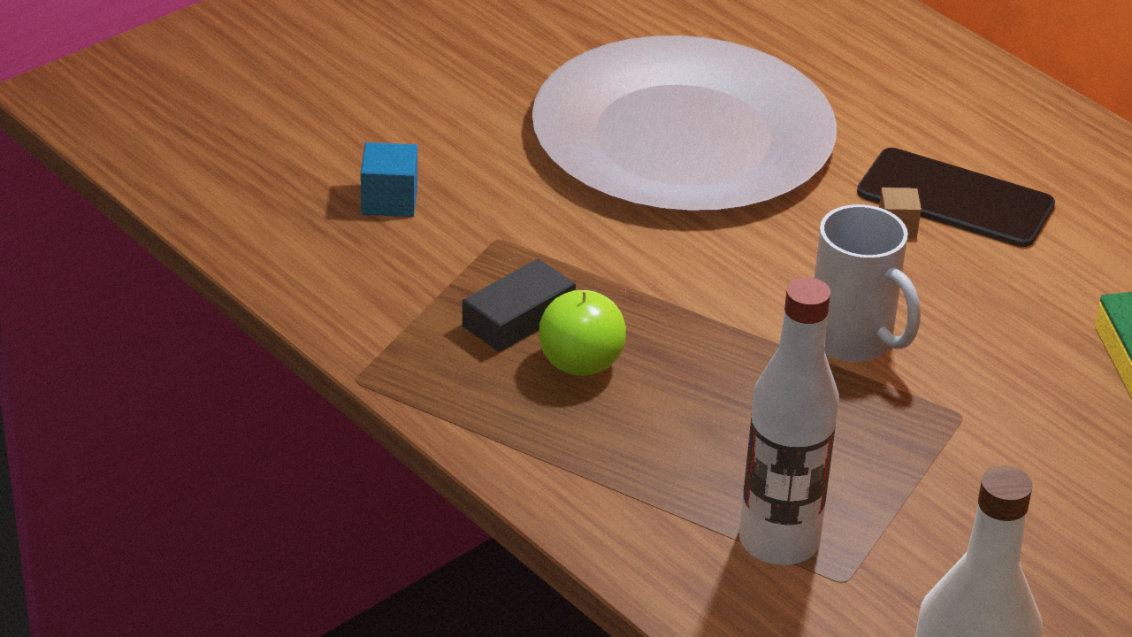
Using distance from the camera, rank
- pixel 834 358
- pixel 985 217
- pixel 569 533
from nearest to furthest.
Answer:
pixel 569 533 → pixel 834 358 → pixel 985 217

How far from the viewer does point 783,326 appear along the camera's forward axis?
1.844 m

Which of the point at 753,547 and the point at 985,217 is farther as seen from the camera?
the point at 985,217

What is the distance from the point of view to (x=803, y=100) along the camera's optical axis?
7.846ft

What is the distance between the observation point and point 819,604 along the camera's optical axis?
1921 millimetres

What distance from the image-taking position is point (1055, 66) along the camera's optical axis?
245.3 centimetres

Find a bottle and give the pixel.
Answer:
[791, 435]

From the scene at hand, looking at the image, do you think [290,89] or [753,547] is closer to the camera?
[753,547]

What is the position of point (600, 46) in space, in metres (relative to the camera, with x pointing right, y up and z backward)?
(0.032, 0.248, -2.440)

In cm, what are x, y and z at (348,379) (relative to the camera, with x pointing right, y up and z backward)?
(-17.0, -4.7, -209.6)

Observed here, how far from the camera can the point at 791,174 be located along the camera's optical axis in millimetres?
2302

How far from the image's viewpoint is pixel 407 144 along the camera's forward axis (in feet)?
7.437

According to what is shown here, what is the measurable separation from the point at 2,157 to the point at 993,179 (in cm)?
89.3

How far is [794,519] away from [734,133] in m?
0.542

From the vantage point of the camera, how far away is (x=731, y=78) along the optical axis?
2426 mm

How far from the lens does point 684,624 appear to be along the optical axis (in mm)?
1901

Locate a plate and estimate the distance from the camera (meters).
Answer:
(684, 122), 2.378 meters

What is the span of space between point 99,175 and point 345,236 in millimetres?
228

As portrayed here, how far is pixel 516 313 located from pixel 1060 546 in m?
0.462
